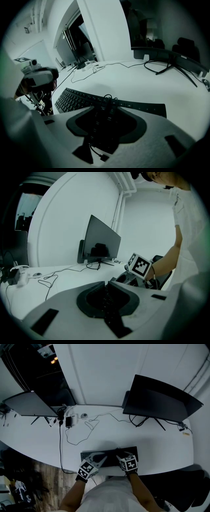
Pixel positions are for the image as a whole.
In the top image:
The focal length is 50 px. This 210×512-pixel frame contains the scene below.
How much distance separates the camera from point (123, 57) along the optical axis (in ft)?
1.511

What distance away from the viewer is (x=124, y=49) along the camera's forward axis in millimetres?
405

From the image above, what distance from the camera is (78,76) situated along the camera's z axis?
41.3 centimetres

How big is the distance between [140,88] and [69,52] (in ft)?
2.325

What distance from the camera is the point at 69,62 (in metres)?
0.629

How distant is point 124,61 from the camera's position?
15.27 inches

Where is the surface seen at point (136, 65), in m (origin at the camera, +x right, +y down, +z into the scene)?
(0.201, -0.111, 0.287)

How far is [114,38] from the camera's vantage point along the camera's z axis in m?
0.374

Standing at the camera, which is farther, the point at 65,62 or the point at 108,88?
the point at 65,62

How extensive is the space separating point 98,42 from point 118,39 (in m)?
0.231

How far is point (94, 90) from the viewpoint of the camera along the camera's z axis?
224mm

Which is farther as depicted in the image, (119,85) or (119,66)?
(119,66)

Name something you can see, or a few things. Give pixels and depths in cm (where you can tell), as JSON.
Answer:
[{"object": "flat black keyboard", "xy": [141, 106]}, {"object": "thin cable", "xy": [107, 99]}, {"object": "smooth white tabletop", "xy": [147, 83], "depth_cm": 16.6}]

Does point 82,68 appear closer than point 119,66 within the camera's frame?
No

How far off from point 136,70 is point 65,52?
798 mm

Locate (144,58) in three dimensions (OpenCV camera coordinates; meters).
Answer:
(0.278, -0.173, 0.285)

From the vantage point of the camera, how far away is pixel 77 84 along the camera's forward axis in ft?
1.040

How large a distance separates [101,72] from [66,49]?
531 mm
